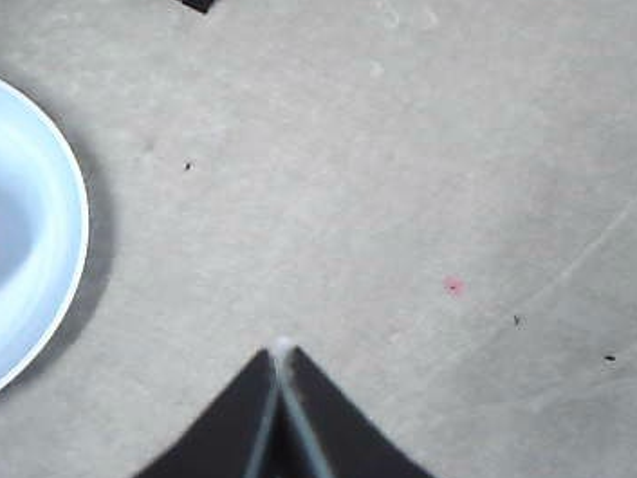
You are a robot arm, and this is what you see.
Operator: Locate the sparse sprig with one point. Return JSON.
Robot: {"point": null}
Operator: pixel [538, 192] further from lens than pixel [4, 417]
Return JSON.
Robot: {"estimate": true}
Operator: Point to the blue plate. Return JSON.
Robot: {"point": [0, 168]}
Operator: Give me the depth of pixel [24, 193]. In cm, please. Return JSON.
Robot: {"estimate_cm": 42.5}
